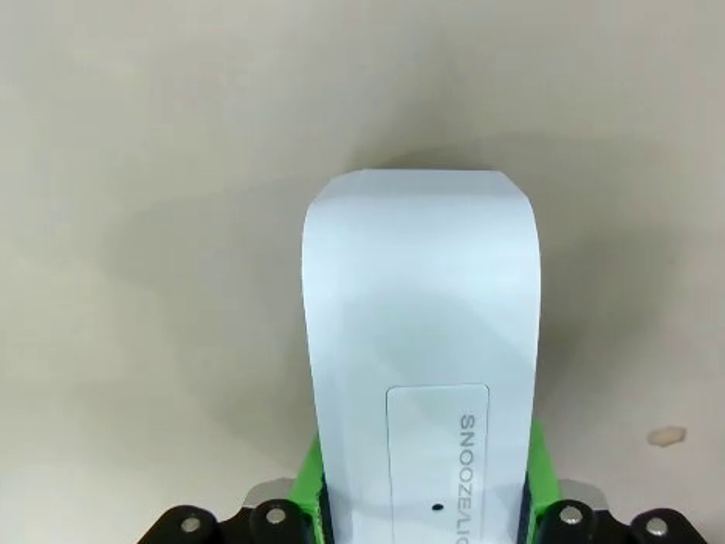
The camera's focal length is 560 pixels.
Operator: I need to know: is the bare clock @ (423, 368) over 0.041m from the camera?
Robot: yes
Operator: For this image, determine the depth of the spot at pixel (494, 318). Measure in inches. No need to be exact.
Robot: Approximately 4in.
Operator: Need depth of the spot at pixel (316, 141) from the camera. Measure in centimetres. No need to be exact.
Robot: 17cm from the camera.
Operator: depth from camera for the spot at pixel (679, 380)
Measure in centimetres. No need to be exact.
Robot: Looks like 18cm.
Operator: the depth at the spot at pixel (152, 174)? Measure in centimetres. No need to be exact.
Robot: The spot at pixel (152, 174) sits about 18cm away.
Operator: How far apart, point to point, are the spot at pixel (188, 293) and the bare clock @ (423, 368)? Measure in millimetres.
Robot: About 112mm apart.
